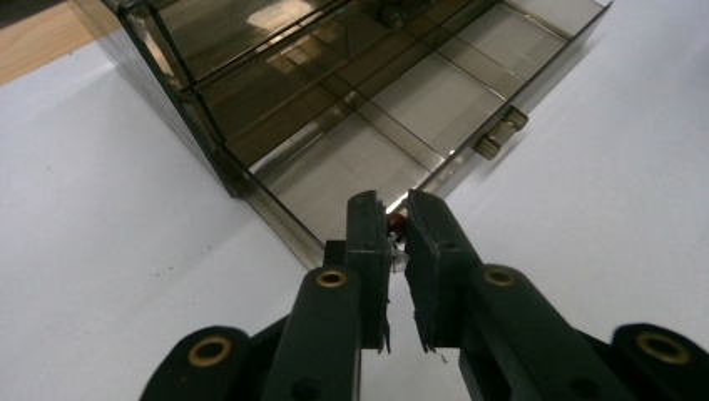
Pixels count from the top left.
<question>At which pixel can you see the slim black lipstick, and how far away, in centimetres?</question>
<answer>Not in view.</answer>
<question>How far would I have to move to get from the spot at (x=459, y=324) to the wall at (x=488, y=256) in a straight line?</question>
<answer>Not in the image.</answer>
